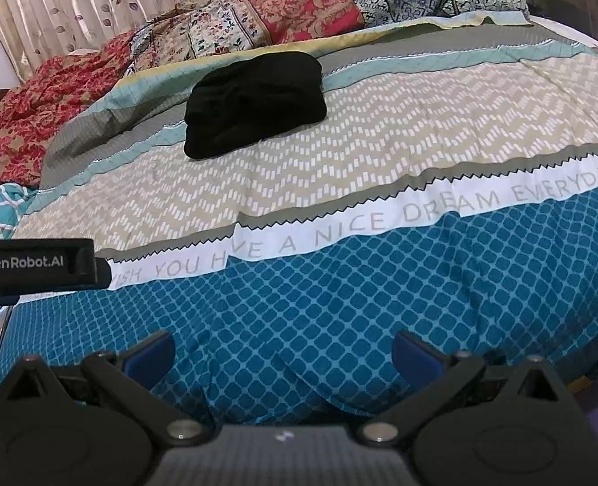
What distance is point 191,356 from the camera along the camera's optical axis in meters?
0.22

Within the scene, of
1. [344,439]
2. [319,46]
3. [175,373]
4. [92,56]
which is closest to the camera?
[344,439]

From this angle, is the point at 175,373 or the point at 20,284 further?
the point at 175,373

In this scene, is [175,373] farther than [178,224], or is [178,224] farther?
[178,224]

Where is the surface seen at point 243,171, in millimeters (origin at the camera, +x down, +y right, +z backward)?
(-87, -67, -389)

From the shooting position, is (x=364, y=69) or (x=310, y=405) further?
(x=364, y=69)

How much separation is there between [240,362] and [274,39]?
686 mm

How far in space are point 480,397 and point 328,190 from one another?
0.835 ft

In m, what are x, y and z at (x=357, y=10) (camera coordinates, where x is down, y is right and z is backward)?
(-0.536, 0.143, -0.619)

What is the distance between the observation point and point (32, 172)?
688mm

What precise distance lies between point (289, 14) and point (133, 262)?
62.7 cm

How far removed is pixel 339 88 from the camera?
0.47m

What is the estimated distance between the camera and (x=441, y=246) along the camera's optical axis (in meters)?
0.22

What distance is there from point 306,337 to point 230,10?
0.81 metres

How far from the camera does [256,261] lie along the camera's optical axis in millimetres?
271

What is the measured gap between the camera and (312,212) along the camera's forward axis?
29.5cm

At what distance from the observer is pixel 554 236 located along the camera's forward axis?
0.611ft

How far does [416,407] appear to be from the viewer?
2.46 inches

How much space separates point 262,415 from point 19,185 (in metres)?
0.94

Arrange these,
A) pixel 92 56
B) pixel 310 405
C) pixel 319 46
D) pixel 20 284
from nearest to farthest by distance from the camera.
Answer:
pixel 20 284, pixel 310 405, pixel 319 46, pixel 92 56

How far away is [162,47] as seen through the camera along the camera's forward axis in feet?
2.52

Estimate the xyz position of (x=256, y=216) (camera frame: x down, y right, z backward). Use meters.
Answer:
(-0.026, -0.041, -0.317)

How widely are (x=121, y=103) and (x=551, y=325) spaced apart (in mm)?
891
